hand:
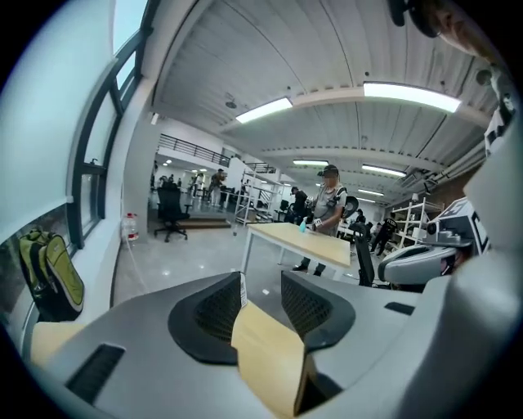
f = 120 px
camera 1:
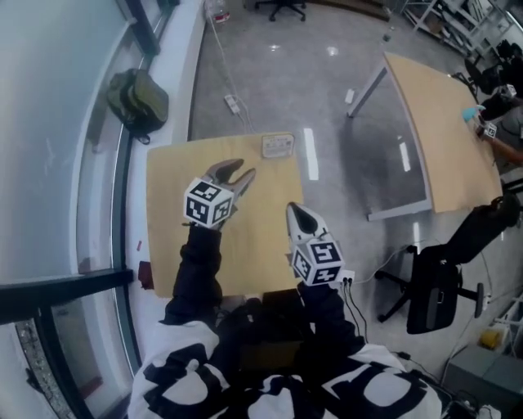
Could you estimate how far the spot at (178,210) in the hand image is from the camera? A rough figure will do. 2.2 m
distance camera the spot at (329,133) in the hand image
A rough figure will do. 2.3 m
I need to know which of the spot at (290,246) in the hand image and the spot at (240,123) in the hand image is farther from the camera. The spot at (240,123) in the hand image
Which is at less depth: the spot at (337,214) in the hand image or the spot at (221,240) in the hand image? The spot at (337,214) in the hand image
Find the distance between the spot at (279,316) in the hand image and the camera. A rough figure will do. 1.0 m
